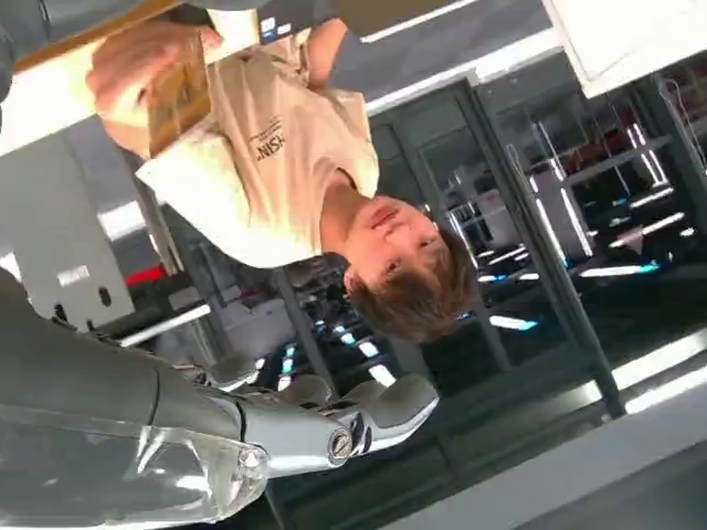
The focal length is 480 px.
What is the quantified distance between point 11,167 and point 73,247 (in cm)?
24.0

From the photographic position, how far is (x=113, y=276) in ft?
3.49

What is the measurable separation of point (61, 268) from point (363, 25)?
3.313 ft

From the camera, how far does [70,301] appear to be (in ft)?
3.33

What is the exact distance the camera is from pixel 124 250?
3262mm

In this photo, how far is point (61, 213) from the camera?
3.458 feet

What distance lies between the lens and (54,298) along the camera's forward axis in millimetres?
1006

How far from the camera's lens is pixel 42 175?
1.06 meters

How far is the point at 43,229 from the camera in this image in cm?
103.3

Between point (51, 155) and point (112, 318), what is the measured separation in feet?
1.39

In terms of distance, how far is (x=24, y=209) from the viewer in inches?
40.55

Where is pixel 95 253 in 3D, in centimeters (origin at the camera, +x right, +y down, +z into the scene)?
(-60.3, -2.7, 106.2)

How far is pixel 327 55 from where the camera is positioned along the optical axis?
98.2 cm

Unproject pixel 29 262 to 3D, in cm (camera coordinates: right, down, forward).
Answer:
(-73.2, -0.6, 100.9)

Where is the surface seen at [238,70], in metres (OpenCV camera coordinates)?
(-0.196, -0.330, 0.793)
